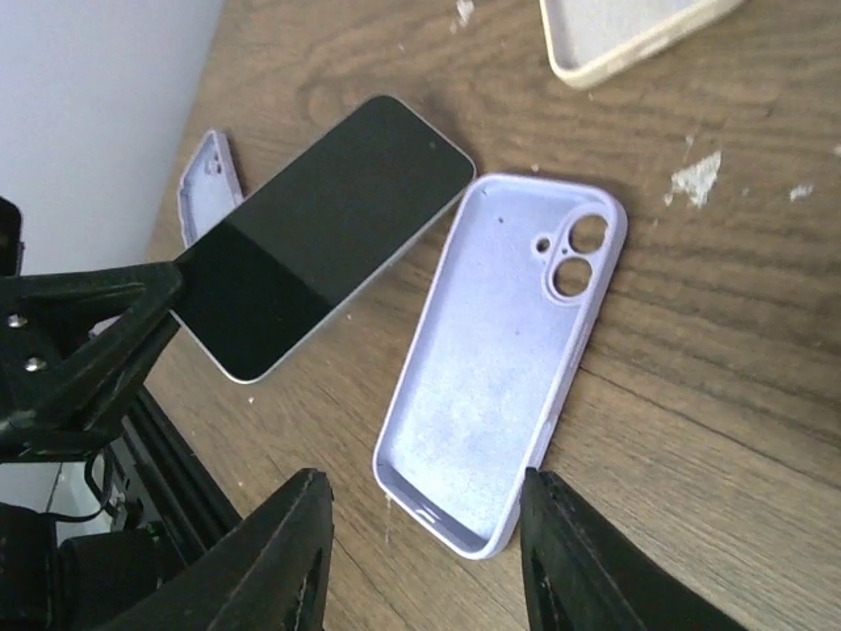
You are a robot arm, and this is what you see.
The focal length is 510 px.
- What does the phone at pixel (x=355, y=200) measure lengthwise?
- 14.4 cm.
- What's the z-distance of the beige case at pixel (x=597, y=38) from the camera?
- 20.9 cm.
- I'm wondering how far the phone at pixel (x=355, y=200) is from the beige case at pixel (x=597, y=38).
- 12.2 cm.
